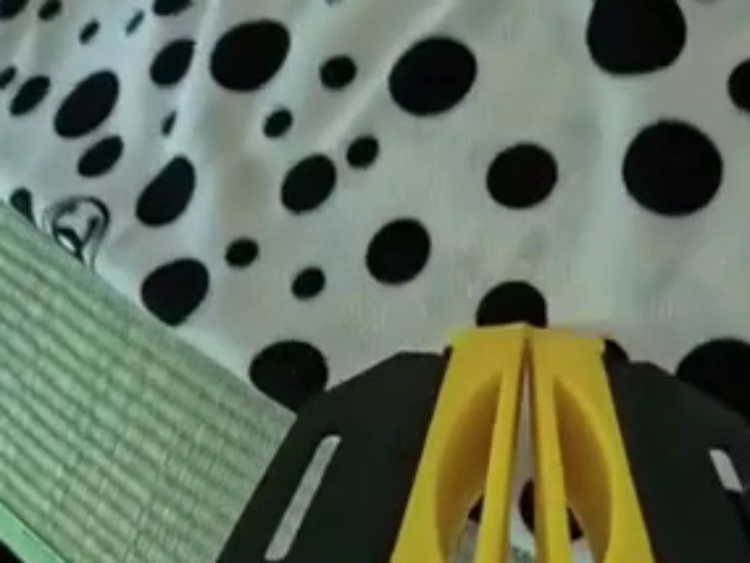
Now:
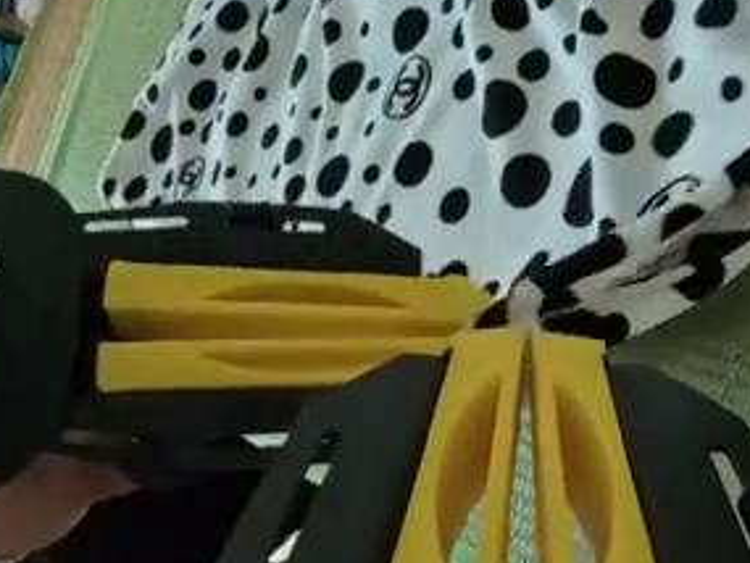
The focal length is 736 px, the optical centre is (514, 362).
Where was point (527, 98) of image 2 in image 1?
[687, 25]
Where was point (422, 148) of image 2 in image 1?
[454, 52]
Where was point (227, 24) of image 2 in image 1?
out of view
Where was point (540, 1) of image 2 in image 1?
out of view
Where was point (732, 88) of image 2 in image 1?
out of view
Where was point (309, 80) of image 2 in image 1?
out of view
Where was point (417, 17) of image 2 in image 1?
out of view
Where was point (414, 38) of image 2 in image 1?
out of view
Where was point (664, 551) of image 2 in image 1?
on the gripper
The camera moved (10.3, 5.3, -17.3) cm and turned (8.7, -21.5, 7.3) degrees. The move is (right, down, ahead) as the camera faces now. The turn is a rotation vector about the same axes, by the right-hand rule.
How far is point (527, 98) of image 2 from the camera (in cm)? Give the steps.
Match in image 1: (687, 25)
Lens distortion: too large to triangulate
Estimated depth ≈ 34.9 cm
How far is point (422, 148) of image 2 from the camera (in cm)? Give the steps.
Match in image 1: (454, 52)
Lens distortion: too large to triangulate
Estimated depth ≈ 38.8 cm
